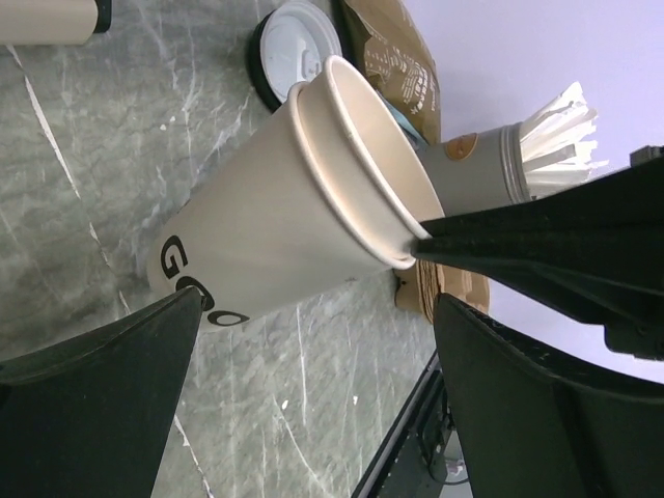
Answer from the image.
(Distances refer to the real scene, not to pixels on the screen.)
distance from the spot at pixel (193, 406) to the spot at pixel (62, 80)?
The estimated distance from the spot at pixel (62, 80) to the spot at pixel (193, 406) is 21 centimeters.

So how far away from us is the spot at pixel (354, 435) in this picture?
The camera sees the spot at pixel (354, 435) at a depth of 40 centimeters.

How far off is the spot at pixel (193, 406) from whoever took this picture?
The spot at pixel (193, 406) appears at a camera distance of 26 centimeters.

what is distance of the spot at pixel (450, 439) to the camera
The spot at pixel (450, 439) lies at roughly 58 centimeters from the camera.

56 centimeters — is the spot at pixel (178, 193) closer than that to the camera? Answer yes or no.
yes

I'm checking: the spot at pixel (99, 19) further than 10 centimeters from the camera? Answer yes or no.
yes

